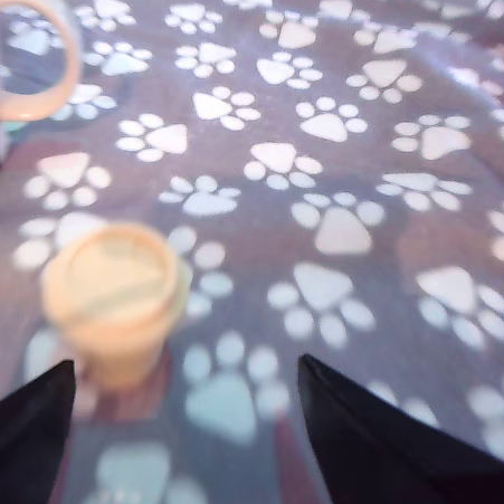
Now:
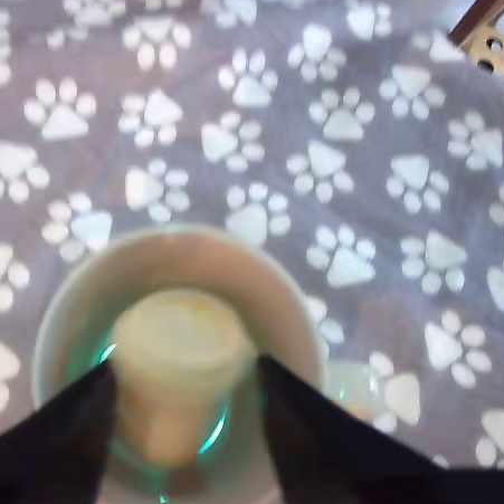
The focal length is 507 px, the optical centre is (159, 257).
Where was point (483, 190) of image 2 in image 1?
[254, 17]
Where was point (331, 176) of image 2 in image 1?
[114, 14]
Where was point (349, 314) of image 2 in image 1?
[122, 91]
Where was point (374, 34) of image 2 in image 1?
out of view
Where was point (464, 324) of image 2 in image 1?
[234, 93]
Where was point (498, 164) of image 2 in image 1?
[268, 2]
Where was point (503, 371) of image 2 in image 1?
[273, 119]
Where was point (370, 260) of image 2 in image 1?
[146, 60]
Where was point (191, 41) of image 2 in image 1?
out of view
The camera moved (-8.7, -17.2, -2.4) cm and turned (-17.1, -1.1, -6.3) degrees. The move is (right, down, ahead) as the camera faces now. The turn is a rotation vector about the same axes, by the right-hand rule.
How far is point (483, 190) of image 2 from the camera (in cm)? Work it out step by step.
Same point in image 1: (254, 17)
Lens distortion: small
Corrected for the turn = (254, 17) rotated by (17.1, 1.1, 6.3) degrees = (328, -191)
Parallax in y = -191 - 190 = -381 px
Pixels from centre = -191 - 257 = -448 px
Depth = (focal length * move down - pixels from centre * move ahead) / parallax = (507 * (-17.2) - (-448) * (-2.4)) / (-381) = (-8720.4 - 1075.2) / (-381) = -9795.6 / (-381) = 25.7 cm
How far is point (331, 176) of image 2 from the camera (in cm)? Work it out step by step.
Same point in image 1: (114, 14)
Lens distortion: small
Corrected for the turn = (114, 14) rotated by (17.1, 1.1, 6.3) degrees = (157, -214)
Parallax in y = -214 - 176 = -390 px
Pixels from centre = -214 - 257 = -471 px
Depth = (focal length * move down - pixels from centre * move ahead) / parallax = (507 * (-17.2) - (-471) * (-2.4)) / (-390) = (-8720.4 - 1130.4) / (-390) = -9850.8 / (-390) = 25.3 cm
